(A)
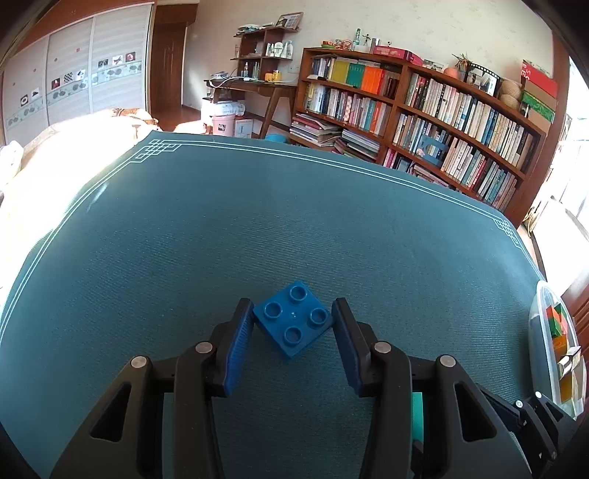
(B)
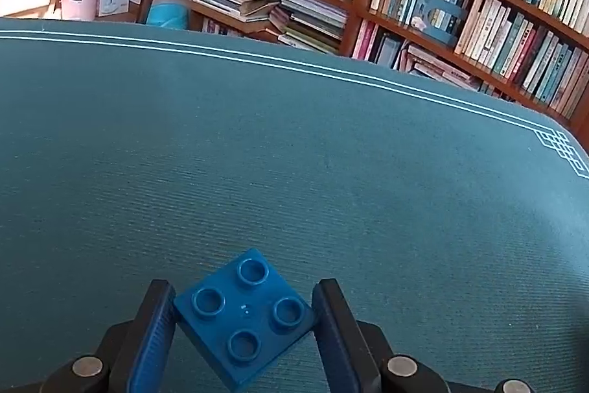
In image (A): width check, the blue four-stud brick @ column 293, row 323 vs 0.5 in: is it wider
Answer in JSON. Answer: {"result": true}
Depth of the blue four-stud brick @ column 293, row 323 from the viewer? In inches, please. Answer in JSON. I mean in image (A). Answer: {"result_in": 4.2}
